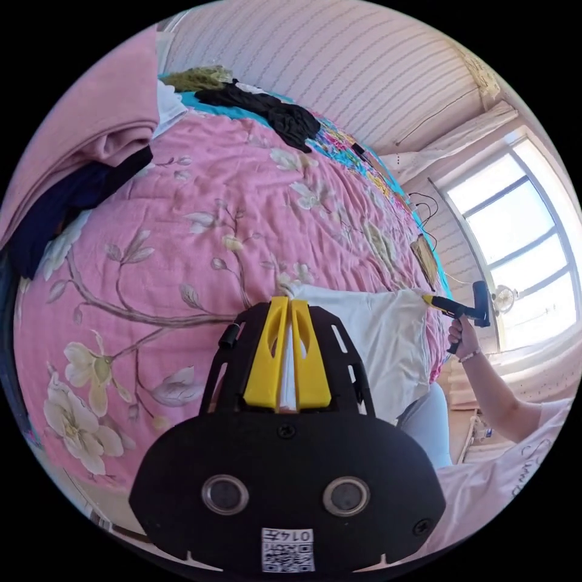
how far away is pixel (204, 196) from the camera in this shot The estimated depth of pixel (204, 196) from the camera is 183 mm.
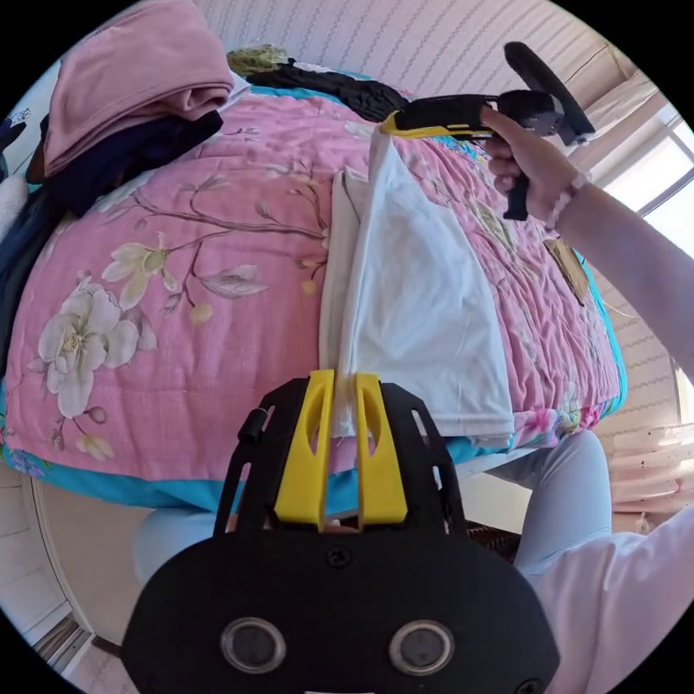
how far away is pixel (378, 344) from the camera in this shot The estimated depth of pixel (378, 344) from the camera is 182 mm.
